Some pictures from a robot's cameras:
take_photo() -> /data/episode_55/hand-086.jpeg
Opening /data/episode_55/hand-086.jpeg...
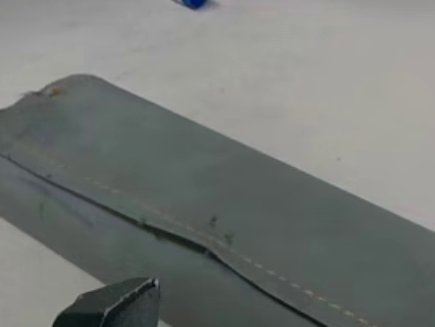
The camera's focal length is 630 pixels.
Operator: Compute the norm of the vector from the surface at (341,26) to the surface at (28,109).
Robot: 15.5 centimetres.
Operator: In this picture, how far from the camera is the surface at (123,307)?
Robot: 8.4 centimetres.
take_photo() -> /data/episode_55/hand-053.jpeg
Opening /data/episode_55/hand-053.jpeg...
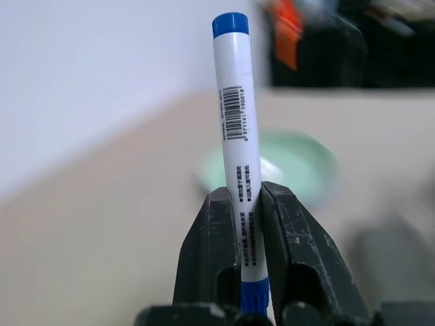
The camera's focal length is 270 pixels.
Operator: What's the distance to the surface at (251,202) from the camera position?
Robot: 9.3 centimetres.
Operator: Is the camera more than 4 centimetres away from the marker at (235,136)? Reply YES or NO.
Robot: YES.
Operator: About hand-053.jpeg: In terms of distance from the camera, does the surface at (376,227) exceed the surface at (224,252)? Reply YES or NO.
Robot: YES.
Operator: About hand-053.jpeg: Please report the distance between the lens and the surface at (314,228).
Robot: 6.8 centimetres.
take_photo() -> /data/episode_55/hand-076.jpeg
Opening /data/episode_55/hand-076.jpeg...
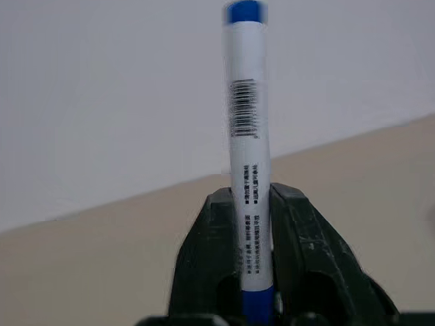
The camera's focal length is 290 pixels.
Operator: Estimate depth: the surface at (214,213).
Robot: 7.6 centimetres.
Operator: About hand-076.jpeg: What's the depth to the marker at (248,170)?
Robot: 9.2 centimetres.
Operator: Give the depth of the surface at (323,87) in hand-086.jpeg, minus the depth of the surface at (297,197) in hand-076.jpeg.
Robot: 17.4 centimetres.
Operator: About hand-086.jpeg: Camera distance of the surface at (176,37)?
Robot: 27.9 centimetres.
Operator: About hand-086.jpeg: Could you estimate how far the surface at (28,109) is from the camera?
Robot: 19.1 centimetres.
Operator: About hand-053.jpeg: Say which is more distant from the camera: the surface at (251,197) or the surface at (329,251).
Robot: The surface at (251,197).
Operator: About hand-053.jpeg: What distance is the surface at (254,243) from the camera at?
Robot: 9.4 centimetres.
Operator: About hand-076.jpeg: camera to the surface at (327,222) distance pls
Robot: 7.1 centimetres.
